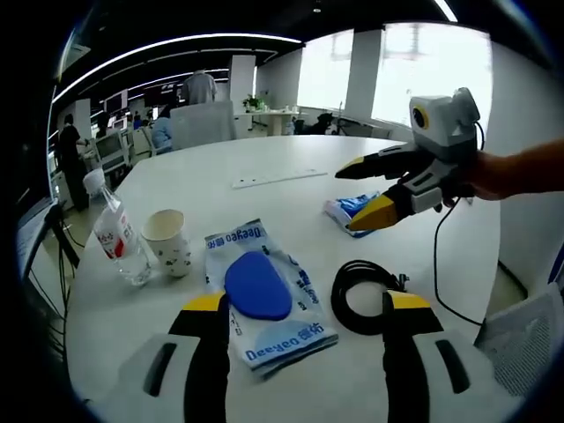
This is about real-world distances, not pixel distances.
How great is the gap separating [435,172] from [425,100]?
0.243 ft

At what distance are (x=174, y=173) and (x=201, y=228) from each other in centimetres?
37.1

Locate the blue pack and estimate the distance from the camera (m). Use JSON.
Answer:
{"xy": [264, 295], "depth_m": 0.212}

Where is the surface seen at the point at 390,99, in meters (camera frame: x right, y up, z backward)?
(1.325, 1.715, -2.078)

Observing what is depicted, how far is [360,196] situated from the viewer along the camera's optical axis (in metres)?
0.452

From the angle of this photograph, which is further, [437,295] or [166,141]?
[166,141]

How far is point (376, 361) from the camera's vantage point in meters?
0.151

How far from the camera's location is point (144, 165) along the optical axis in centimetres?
61.4

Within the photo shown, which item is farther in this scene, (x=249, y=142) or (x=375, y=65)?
(x=375, y=65)

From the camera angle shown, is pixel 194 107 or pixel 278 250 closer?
pixel 278 250

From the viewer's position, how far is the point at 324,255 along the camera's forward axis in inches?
11.53

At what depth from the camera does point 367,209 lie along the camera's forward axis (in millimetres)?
135

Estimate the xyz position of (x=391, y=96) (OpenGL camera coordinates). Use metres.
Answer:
(1.331, 1.744, -2.043)

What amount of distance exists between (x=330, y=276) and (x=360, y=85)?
124.06 inches

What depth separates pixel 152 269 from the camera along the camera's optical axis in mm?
223

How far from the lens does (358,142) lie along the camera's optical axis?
111.3 cm

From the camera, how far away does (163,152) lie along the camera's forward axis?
1651mm

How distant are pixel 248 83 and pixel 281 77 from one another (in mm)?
1067
